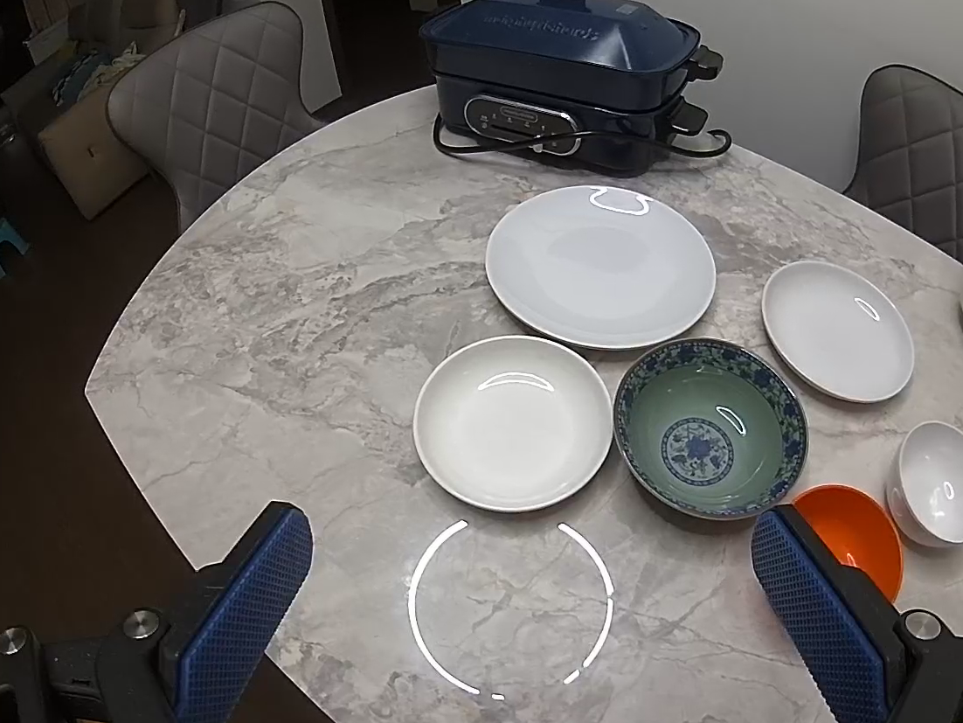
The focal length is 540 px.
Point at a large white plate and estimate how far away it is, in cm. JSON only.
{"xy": [600, 268], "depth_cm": 52.1}
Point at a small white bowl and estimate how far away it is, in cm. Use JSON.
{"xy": [945, 483], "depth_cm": 37.0}
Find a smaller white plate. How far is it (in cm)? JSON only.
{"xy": [838, 331], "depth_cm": 48.6}
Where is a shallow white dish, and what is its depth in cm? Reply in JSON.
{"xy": [513, 421], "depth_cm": 43.4}
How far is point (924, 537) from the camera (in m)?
0.32
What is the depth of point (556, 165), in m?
0.64
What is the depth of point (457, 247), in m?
0.56
